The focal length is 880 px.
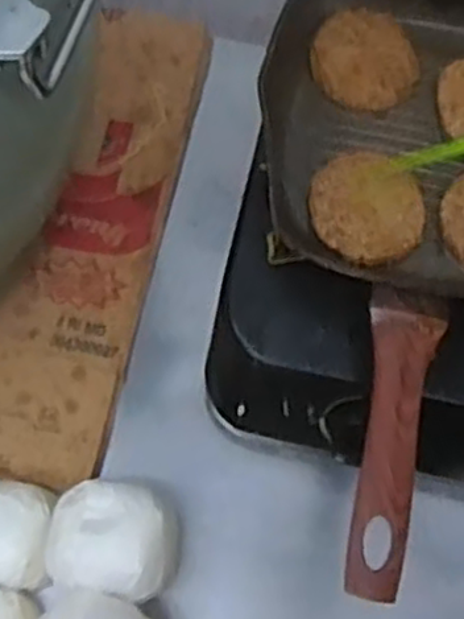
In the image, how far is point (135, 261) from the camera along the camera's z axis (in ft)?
2.42

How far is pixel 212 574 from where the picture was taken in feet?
2.20

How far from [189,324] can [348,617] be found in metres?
0.26

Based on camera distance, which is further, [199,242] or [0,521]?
[199,242]

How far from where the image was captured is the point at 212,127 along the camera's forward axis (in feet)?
2.53

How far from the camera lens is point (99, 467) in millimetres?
674

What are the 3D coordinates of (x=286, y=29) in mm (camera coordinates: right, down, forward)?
(38, -195, 613)

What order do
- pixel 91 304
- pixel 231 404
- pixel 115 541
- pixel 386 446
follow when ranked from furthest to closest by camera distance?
pixel 91 304
pixel 231 404
pixel 115 541
pixel 386 446

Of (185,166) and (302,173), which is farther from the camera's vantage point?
(185,166)

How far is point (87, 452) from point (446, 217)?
31.8 centimetres

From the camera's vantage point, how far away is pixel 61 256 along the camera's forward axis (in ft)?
2.40

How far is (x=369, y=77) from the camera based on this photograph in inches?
24.37

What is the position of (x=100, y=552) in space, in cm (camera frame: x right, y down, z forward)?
(-8.6, 15.9, 57.8)

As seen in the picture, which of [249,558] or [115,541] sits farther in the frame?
[249,558]

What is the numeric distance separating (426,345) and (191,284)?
0.25m

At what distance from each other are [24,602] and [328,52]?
0.45m

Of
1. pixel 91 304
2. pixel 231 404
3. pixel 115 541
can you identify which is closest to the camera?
pixel 115 541

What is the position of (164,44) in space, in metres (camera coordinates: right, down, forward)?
(-0.061, -0.238, 0.789)

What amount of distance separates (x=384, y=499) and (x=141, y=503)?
172mm

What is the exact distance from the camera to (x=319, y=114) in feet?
2.03

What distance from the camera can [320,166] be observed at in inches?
23.73

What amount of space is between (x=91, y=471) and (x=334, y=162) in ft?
0.96

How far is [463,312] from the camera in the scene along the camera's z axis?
23.80 inches
